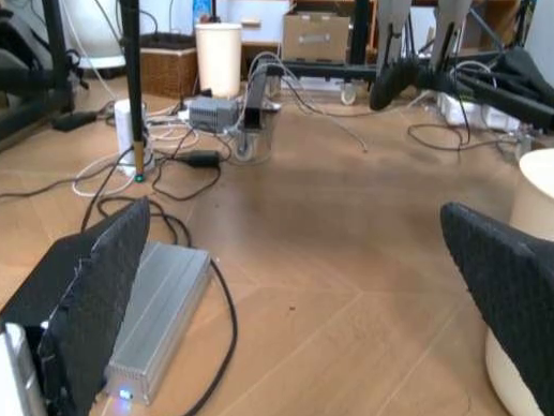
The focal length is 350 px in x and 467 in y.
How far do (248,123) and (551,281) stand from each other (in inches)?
41.55

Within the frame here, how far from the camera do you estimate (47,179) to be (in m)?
1.030

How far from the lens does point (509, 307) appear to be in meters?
0.101

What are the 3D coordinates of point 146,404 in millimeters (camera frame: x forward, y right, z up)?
(486, -186, -210)

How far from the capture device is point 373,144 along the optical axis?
1379mm

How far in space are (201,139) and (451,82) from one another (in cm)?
89.4

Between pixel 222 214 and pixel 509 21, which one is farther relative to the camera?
pixel 509 21

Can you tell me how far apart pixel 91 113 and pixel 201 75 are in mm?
561

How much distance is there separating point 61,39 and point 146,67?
0.424 m

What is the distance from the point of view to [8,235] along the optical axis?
2.595ft

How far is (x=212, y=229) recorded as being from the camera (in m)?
0.849

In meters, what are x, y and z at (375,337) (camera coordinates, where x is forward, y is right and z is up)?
(0.607, 0.170, -0.166)

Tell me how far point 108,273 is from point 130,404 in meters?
0.475

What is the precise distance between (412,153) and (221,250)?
33.30 inches

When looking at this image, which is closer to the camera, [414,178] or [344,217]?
[344,217]

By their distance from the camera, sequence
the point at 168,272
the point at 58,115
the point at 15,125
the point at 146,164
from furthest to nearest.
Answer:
the point at 58,115 > the point at 15,125 > the point at 146,164 > the point at 168,272

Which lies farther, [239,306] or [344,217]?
[344,217]

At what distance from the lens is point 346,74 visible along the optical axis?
5.751 ft

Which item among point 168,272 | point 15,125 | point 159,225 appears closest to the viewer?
point 168,272

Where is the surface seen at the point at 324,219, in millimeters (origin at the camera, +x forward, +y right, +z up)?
(915, 123, -21)

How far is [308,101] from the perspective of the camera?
184.5 cm

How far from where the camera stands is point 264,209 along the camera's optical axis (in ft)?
3.072

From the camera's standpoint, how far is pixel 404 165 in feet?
3.997
